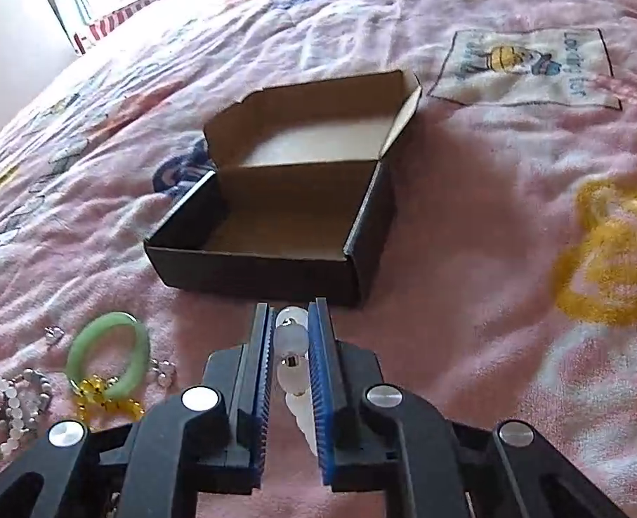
the spot at pixel <145, 280> distance from lens ... 32 cm
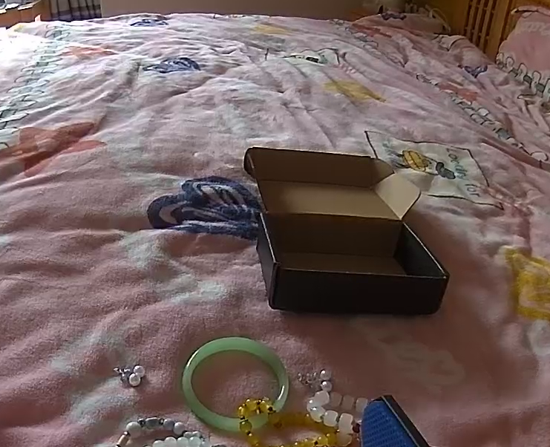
the open black cardboard box at <349, 247> distance from lens ... 45 cm
